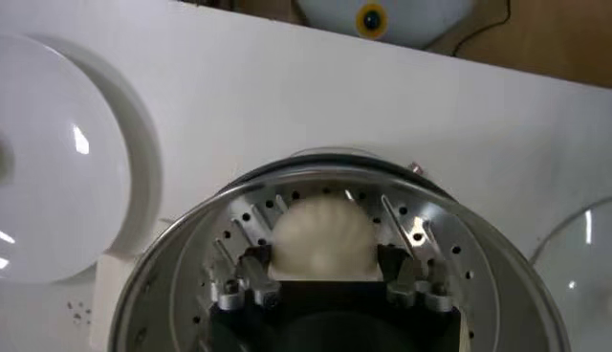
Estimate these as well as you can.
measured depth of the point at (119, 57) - 387 millimetres
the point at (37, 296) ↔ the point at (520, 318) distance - 582 millimetres
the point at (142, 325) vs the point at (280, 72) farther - the point at (280, 72)
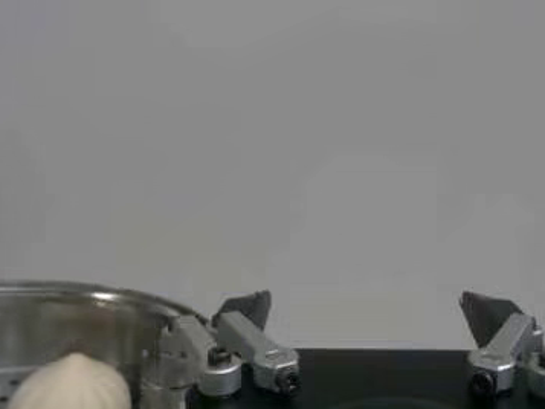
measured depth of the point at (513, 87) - 444 millimetres
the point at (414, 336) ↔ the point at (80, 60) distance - 607 millimetres
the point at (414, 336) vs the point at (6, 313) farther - the point at (414, 336)
